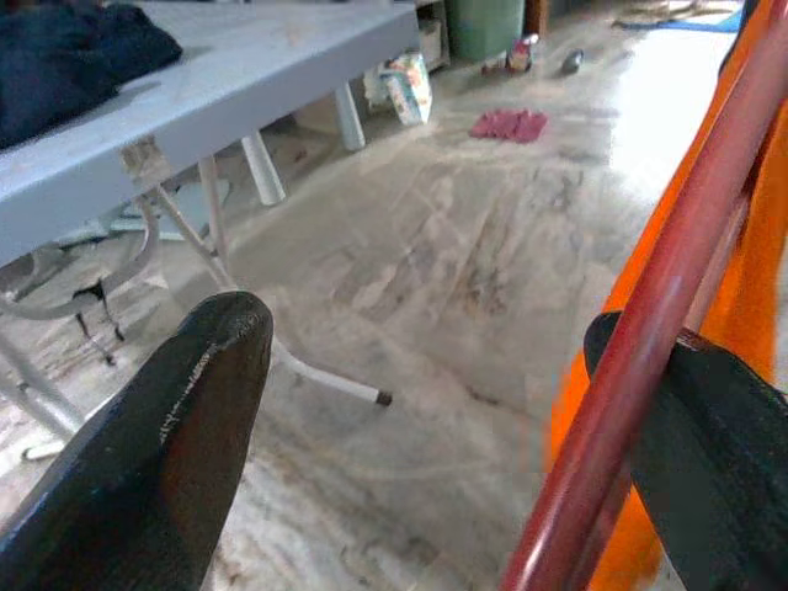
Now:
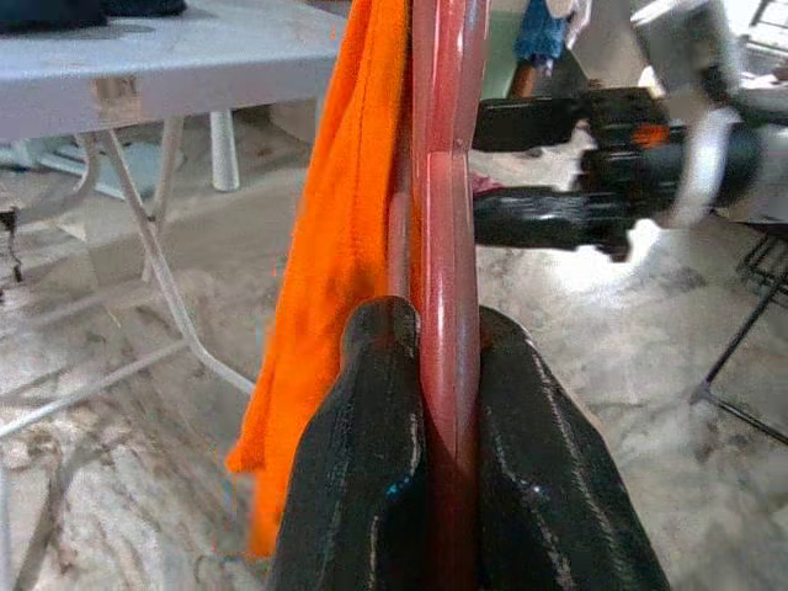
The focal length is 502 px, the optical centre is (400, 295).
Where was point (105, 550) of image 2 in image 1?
[261, 557]
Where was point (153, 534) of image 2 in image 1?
[297, 536]
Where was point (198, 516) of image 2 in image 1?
[332, 512]
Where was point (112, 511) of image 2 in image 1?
[257, 522]
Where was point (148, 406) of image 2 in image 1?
[263, 424]
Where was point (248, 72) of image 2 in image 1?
[252, 94]
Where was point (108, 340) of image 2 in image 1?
hidden
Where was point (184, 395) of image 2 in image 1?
[290, 406]
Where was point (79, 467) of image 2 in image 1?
hidden
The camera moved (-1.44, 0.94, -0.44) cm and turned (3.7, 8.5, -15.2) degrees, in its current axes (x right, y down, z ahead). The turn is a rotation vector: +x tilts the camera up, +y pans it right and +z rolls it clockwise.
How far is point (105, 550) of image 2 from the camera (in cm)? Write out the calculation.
In image 1: (261, 557)
Lens distortion: small
With the camera's turn undone = (261, 557) rotated by (-3.7, -8.5, 15.2) degrees = (94, 557)
Disparity in x = 94 − 105 = -11 px
Pixels from centre = 94 − 400 = -306 px
Depth = (focal length × move right − pixels from centre × move ahead) ÷ disparity = (502 × (-1.44) − (-306) × (-0.44)) ÷ (-11) = (-722.88 − 134.64) ÷ (-11) = -857.52 ÷ (-11) = 78.0 cm
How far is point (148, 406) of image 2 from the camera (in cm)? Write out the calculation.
In image 1: (263, 424)
Lens distortion: small
With the camera's turn undone = (263, 424) rotated by (-3.7, -8.5, 15.2) degrees = (140, 413)
Disparity in x = 140 − 148 = -8 px, too small to triangulate
Estimated depth ≈ 99.9 cm
